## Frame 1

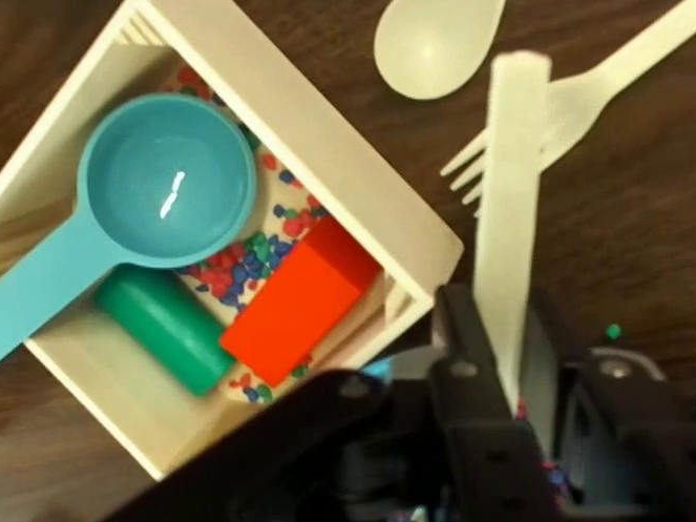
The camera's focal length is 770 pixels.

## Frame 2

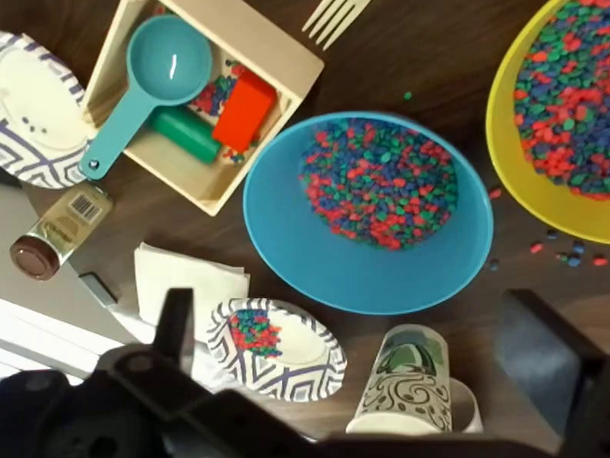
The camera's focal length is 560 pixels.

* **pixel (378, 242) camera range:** 48 cm
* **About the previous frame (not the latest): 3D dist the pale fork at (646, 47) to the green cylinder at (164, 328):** 20 cm
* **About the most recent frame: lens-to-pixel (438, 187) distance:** 43 cm
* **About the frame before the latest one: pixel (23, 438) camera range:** 38 cm
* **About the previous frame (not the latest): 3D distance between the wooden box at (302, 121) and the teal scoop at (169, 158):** 6 cm
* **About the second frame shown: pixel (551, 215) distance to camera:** 38 cm
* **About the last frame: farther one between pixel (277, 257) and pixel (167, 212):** pixel (167, 212)
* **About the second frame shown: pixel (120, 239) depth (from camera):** 58 cm
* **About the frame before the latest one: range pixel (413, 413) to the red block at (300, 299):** 15 cm
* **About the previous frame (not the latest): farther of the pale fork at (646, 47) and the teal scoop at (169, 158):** the teal scoop
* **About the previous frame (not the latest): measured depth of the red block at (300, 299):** 27 cm
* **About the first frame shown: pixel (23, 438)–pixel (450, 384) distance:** 32 cm
